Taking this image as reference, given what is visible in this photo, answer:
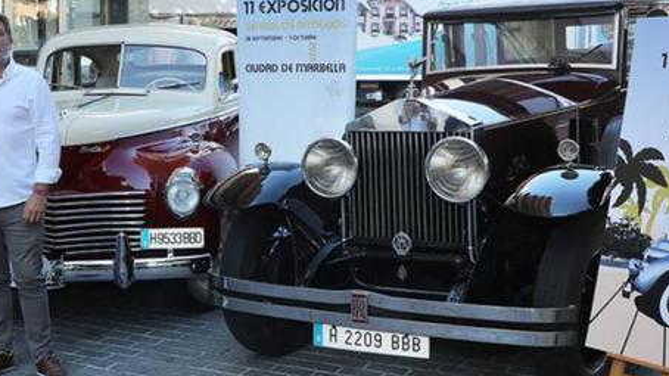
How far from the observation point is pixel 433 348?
19.5 feet

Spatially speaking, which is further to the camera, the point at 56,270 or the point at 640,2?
the point at 640,2

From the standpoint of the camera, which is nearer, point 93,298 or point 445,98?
point 445,98

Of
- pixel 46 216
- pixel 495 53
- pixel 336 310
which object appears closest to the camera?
pixel 336 310

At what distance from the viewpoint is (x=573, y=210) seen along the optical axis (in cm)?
462

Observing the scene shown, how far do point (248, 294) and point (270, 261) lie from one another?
506 mm

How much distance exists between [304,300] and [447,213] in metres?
0.84

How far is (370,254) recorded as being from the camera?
5.23 m

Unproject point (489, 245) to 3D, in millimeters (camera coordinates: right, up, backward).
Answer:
(727, -268, -4874)

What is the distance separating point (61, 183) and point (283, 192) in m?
1.36

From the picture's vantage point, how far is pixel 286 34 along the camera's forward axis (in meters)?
6.26

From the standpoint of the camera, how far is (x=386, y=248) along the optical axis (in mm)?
5219

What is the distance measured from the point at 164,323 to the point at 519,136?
2.49 metres

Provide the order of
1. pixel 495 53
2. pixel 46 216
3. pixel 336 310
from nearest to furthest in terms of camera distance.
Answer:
pixel 336 310 < pixel 46 216 < pixel 495 53

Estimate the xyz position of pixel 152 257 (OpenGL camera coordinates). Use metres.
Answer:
(-1.06, -0.40, -5.79)

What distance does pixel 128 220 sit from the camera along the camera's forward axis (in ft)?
18.9

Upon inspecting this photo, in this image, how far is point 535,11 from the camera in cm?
654

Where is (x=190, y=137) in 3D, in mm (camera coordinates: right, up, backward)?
(-928, 322, -6430)

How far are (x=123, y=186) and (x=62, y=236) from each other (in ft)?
1.48

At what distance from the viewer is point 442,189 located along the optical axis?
4822mm

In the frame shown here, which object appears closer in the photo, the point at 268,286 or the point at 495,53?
the point at 268,286

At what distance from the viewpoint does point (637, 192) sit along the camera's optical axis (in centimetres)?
386

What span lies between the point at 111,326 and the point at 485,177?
2.68m
